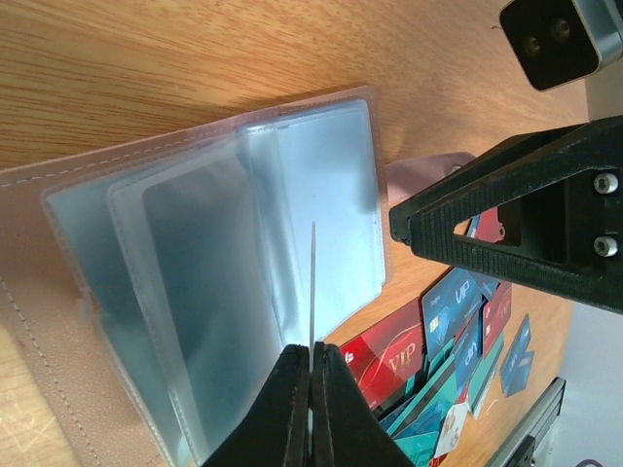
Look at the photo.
**Along the viewing direction, how far away is pixel (68,319)? Reply in plain English.**
The camera sees pixel (68,319) at a depth of 107 mm.

**Along the viewing direction, how far away is pixel (177,67)? Reply in plain English.**
The camera sees pixel (177,67) at a depth of 116 mm.

**Along the viewing direction, how far away is pixel (90,293)? Reply in plain English.**
The camera sees pixel (90,293) at a depth of 108 mm.

**Along the viewing direction, how far away is pixel (532,136)? Reply in plain English.**
The camera sees pixel (532,136) at a depth of 170 mm.

**Along the viewing direction, how far away is pixel (315,102)? Reply in plain English.**
The camera sees pixel (315,102) at a depth of 157 mm.

**Along the viewing direction, how far away is pixel (238,254)? Reply in plain English.**
The camera sees pixel (238,254) at a depth of 134 mm.

